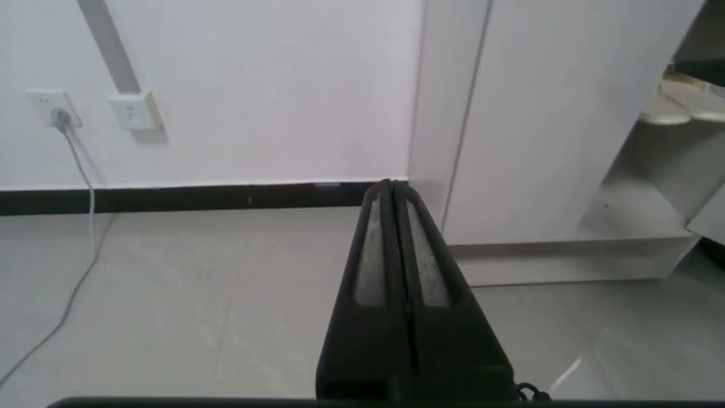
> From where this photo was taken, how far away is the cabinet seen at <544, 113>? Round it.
Estimated at 0.53 metres.
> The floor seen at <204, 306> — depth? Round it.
Around 0.77 metres.
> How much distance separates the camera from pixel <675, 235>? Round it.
Maybe 0.72 metres.
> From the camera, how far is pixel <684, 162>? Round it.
About 0.73 metres from the camera.
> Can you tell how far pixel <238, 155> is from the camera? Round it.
That's 0.87 metres.
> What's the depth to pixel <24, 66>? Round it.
Depth: 0.72 metres.
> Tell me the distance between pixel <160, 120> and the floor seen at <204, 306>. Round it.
Around 0.41 metres, point to point.
